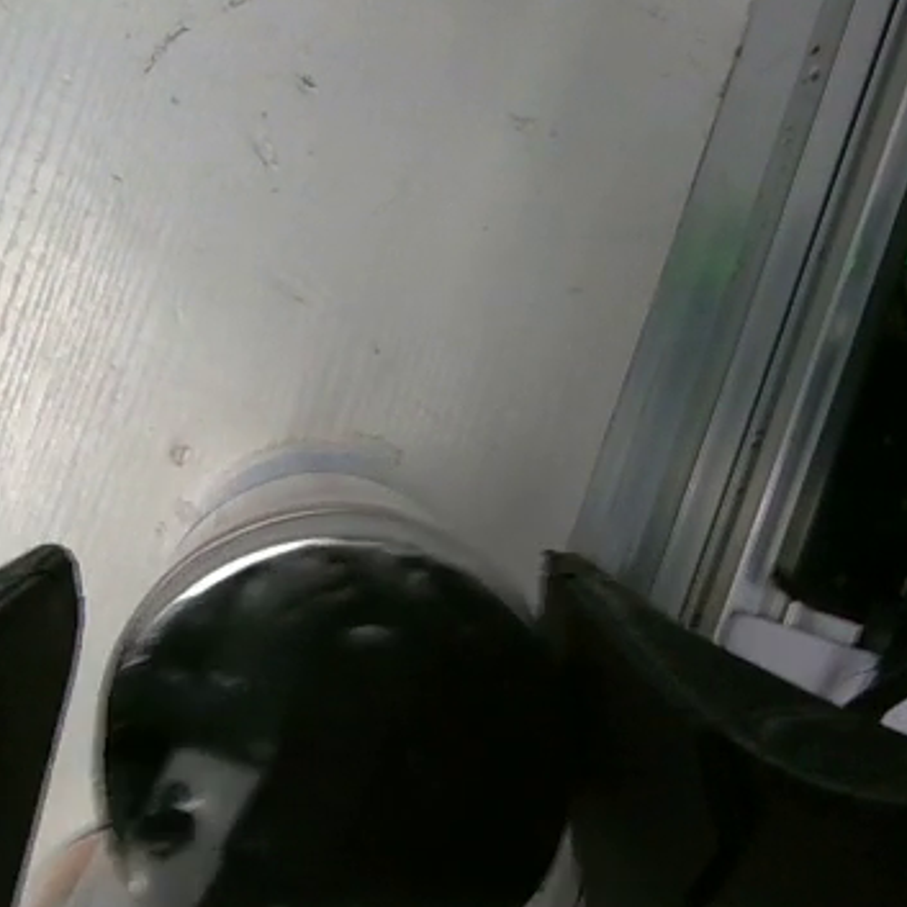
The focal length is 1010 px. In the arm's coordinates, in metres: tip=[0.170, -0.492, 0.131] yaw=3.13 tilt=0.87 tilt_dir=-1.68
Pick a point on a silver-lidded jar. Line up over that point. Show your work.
Silver-lidded jar: pixel (335, 743)
Spot straight below the gripper: (304, 572)
Offset right in the picture ≈ 0.001 m
Offset up in the picture ≈ -0.014 m
Picture right, in the arm's axes = (cos(yaw), sin(yaw)) = (cos(3.13), sin(3.13)) = (-1.000, 0.012)
Picture up, in the arm's axes = (-sin(yaw), cos(yaw)) = (-0.012, -1.000)
Move = offset right · picture right + offset up · picture up = 0.001 · (-1.000, 0.012) + (-0.014) · (-0.012, -1.000) = (-0.001, 0.014) m
Goal = tip + move = (0.170, -0.492) + (-0.001, 0.014) = (0.169, -0.478) m
Length of the move = √((-0.001)² + 0.014²) = 0.014 m
Lined up before moving (within 0.02 m)? 0.014 < 0.02, so yes
